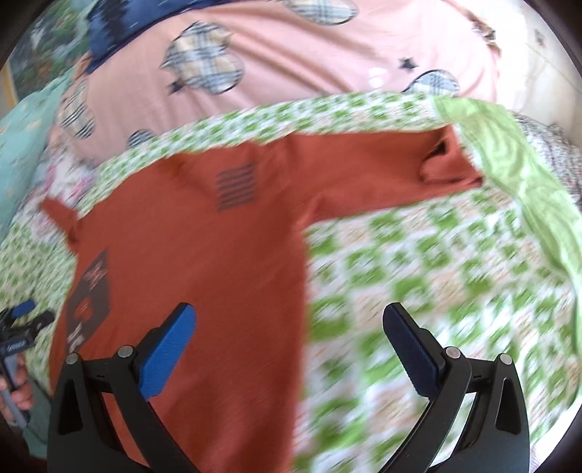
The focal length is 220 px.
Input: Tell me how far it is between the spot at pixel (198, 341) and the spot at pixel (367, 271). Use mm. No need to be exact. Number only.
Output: 195
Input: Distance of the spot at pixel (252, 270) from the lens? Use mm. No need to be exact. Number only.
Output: 258
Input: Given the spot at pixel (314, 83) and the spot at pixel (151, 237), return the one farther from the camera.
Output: spot at pixel (314, 83)
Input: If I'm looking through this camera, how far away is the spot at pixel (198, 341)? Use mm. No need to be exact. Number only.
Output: 203
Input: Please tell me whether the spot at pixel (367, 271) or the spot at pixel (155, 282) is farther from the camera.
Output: spot at pixel (155, 282)
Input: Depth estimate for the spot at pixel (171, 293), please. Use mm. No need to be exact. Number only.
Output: 263
